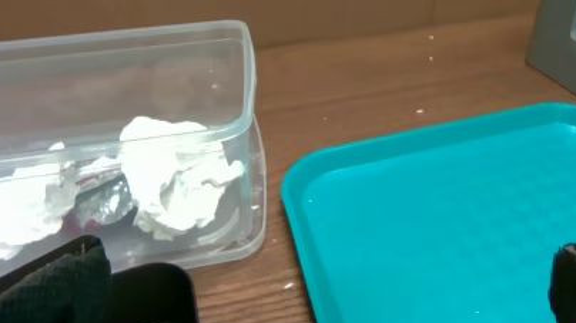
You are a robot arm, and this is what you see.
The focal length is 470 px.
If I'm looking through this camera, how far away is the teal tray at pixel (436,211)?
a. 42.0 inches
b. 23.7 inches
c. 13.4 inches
c.
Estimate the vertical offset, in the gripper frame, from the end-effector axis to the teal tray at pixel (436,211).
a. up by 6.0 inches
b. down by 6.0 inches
b.
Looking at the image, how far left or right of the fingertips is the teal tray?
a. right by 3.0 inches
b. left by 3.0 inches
a.
